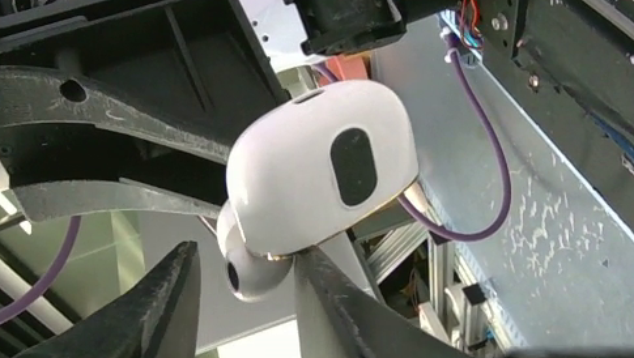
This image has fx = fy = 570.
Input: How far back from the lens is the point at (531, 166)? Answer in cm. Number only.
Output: 53.7
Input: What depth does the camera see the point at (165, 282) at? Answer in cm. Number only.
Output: 10.3
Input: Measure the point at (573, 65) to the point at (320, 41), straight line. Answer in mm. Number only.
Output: 191
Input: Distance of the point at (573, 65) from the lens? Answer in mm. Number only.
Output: 420
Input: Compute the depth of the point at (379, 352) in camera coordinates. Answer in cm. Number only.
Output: 7.3
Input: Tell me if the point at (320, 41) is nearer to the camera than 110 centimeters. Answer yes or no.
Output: yes
